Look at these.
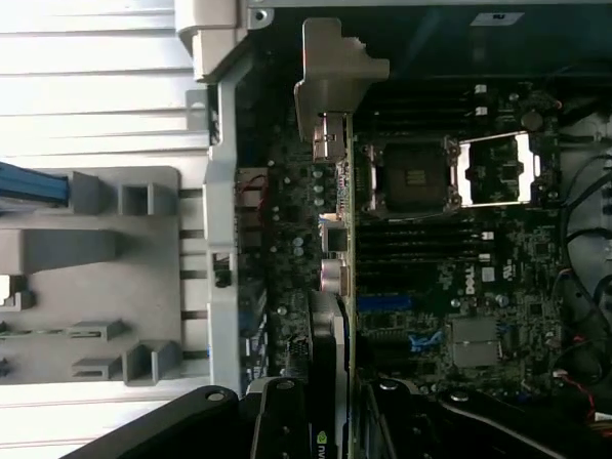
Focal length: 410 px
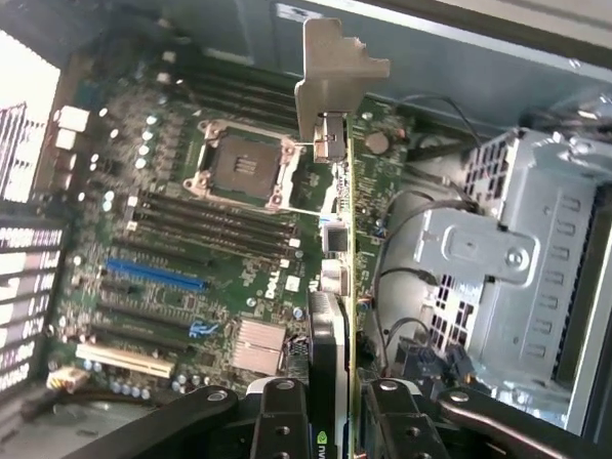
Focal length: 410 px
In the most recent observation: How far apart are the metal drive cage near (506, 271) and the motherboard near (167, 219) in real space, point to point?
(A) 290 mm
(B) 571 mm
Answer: (A)
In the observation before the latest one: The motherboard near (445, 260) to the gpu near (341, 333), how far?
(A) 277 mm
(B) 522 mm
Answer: (A)
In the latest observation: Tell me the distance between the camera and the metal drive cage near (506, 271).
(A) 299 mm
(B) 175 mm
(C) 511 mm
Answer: (A)
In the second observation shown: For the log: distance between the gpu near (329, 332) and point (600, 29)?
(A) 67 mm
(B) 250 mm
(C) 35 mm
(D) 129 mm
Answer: (B)
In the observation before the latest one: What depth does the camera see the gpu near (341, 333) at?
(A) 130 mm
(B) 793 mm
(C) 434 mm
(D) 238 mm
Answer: (A)
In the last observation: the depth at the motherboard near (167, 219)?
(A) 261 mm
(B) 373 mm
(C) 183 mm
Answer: (B)
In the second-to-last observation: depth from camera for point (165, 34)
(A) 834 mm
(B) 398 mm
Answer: (B)
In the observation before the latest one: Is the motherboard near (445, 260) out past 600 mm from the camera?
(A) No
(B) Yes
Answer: (A)
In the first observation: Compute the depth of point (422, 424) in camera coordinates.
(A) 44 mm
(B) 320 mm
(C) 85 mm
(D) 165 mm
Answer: (C)
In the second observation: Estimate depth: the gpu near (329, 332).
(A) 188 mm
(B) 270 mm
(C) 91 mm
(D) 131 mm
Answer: (D)
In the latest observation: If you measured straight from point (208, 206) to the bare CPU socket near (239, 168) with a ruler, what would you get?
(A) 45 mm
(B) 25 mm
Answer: (A)
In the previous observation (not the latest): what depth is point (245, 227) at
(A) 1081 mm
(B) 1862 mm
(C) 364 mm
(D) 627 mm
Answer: (C)
